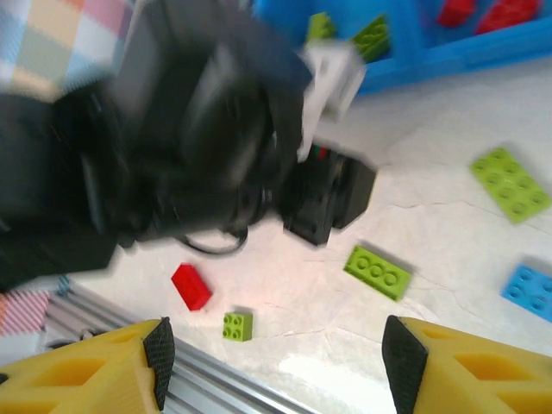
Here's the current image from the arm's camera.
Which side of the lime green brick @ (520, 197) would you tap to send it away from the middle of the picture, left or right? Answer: left
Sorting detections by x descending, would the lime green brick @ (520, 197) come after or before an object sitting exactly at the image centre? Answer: before
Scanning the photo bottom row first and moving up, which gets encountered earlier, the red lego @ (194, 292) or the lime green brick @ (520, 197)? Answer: the red lego
